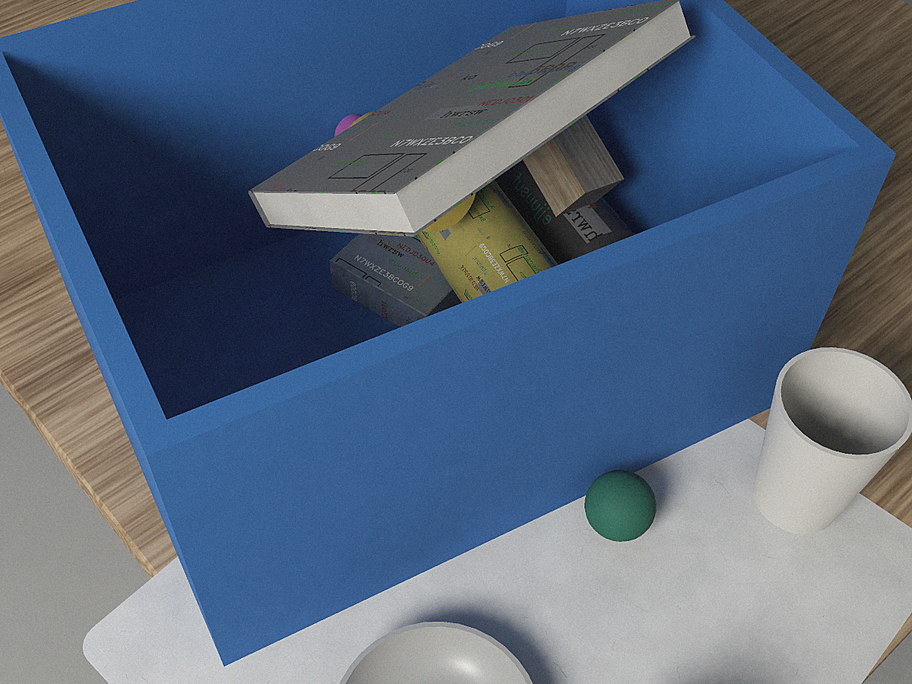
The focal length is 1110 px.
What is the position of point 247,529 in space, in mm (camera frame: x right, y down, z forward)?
(-99, 89, 529)

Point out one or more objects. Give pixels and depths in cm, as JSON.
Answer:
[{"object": "ball", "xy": [620, 505], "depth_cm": 64.7}]

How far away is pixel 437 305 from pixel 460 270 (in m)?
0.049

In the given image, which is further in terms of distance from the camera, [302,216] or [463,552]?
[463,552]

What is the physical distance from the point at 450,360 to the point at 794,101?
0.837 feet

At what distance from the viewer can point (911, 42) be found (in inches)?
39.05

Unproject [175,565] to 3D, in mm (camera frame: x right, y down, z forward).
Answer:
(-167, 133, 661)

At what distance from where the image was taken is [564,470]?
0.655 m

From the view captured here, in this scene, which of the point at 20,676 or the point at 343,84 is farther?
the point at 20,676

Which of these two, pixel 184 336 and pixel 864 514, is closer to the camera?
pixel 864 514

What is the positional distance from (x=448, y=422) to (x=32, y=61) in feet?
1.030

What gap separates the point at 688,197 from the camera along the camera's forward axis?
29.08 inches

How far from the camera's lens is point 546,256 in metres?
0.703

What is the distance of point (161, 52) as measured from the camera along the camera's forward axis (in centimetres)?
65.8

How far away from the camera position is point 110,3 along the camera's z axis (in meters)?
1.004

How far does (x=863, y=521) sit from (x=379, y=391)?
35.6cm

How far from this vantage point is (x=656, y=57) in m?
0.608

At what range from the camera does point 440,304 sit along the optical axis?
0.753 m
